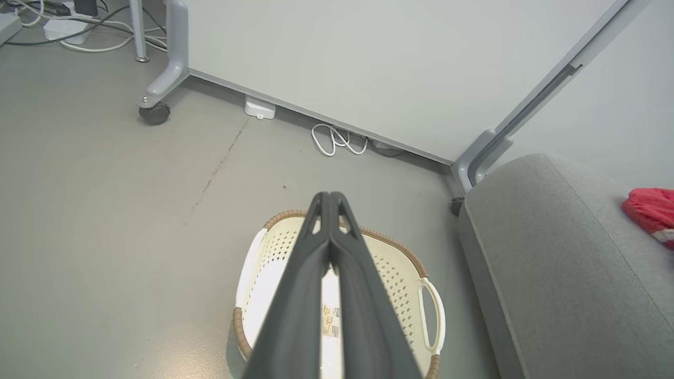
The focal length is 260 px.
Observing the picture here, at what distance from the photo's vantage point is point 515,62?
26.83 inches

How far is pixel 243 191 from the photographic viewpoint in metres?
0.611

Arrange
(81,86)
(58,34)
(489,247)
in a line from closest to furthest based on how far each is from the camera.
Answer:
(489,247) < (81,86) < (58,34)

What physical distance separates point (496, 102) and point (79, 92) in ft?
3.763

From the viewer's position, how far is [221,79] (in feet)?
2.454

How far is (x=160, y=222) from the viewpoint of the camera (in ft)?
1.621

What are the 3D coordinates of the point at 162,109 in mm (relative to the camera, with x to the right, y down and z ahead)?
(-442, -183, 638)

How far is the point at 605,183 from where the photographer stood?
0.511 metres

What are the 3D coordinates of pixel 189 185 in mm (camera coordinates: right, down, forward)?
(-331, 8, 570)

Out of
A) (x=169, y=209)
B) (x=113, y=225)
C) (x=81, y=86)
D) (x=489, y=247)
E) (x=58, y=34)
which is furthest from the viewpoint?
(x=58, y=34)

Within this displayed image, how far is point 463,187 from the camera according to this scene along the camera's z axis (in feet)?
2.859

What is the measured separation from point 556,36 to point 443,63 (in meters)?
0.282

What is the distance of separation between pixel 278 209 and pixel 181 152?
0.275 meters

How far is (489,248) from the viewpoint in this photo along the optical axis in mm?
583

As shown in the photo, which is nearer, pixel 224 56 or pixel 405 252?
pixel 405 252

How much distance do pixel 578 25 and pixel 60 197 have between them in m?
1.201

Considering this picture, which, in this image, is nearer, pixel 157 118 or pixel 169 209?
pixel 169 209

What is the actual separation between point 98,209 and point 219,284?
0.897 ft

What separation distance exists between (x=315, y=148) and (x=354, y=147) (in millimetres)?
153

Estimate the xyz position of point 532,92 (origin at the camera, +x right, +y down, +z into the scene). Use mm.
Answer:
(570, -260, 739)

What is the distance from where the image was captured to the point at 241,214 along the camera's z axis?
1.868 ft

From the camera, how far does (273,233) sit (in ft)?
1.412

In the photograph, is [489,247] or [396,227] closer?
[489,247]
